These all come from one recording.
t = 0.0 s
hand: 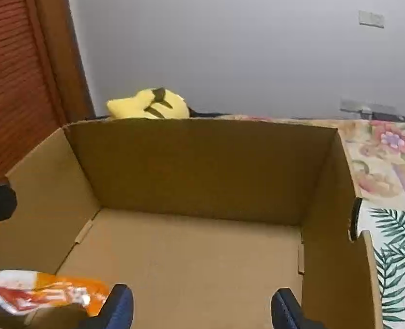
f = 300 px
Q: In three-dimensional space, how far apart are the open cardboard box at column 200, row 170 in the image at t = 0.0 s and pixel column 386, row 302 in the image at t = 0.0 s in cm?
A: 23.3cm
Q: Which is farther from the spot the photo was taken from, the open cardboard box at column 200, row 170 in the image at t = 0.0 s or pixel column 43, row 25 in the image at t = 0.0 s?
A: pixel column 43, row 25 in the image at t = 0.0 s
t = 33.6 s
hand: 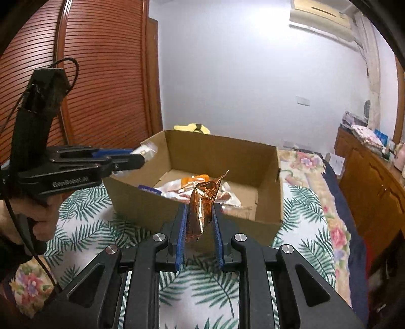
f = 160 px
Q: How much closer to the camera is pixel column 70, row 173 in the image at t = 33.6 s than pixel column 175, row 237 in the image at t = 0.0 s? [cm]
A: 23.2cm
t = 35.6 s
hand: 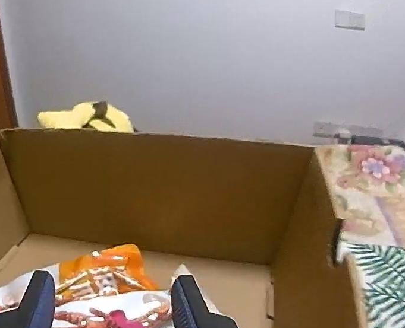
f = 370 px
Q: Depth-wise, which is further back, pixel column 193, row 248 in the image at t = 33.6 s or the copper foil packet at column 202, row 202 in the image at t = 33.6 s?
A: pixel column 193, row 248 in the image at t = 33.6 s
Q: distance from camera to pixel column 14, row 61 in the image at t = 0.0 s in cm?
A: 85.1cm
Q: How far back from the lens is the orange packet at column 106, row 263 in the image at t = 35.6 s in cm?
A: 31.1cm
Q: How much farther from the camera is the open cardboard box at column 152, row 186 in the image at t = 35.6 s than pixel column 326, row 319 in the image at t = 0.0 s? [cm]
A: 16.3cm
